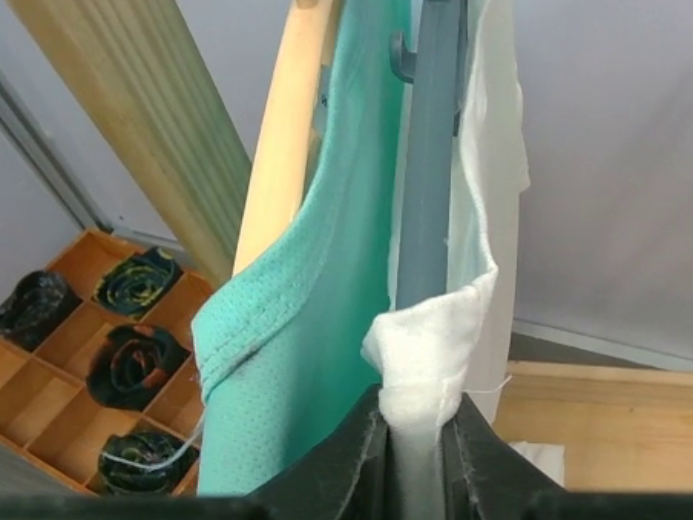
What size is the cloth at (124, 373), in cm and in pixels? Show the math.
Real span ~ 9.6 cm
Edges: (99, 403), (161, 329)
Span in the image = sqrt((161 - 99)**2 + (403 - 329)**2) = 97 px
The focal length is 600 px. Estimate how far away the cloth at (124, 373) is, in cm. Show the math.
Depth = focal length * real span / span in the image = 600 * 9.6 / 97 = 59.4 cm
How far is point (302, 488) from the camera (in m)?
0.083
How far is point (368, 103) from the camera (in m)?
0.173
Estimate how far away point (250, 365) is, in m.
0.121
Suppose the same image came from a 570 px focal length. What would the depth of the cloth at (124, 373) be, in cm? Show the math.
Depth = focal length * real span / span in the image = 570 * 9.6 / 97 = 56.4 cm
